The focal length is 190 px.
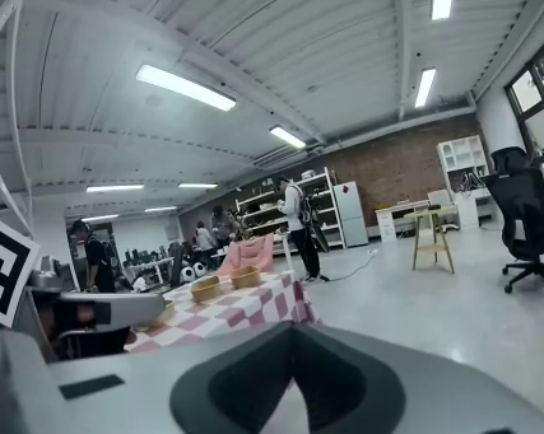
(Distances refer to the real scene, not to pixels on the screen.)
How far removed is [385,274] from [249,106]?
3.307m

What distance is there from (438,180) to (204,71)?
17.118 ft

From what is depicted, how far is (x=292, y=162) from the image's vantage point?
555.1cm

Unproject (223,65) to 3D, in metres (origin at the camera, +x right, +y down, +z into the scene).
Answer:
(-0.576, -1.704, 1.885)

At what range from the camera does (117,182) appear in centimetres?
425.5

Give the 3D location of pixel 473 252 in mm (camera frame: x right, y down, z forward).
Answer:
(2733, 442, 1792)

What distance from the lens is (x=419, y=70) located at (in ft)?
7.565

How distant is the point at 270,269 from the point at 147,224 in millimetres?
5371

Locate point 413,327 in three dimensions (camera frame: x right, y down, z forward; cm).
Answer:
(103.9, 82.1, 107.0)

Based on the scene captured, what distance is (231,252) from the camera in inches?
96.63

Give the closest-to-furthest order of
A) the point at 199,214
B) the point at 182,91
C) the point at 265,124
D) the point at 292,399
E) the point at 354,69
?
the point at 292,399 → the point at 182,91 → the point at 354,69 → the point at 265,124 → the point at 199,214

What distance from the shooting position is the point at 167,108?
2.515 metres

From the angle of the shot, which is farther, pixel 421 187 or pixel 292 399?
pixel 421 187

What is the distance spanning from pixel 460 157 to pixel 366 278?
401.2 centimetres

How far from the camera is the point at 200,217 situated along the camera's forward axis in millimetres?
6571

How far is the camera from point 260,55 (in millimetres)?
1966

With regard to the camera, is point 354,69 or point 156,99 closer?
point 156,99

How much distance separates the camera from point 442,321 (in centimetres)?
98.0

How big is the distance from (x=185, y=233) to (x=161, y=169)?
8.892 ft

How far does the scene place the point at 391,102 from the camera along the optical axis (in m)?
3.338

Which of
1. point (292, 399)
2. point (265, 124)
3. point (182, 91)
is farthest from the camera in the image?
point (265, 124)

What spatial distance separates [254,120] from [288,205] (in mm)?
1939
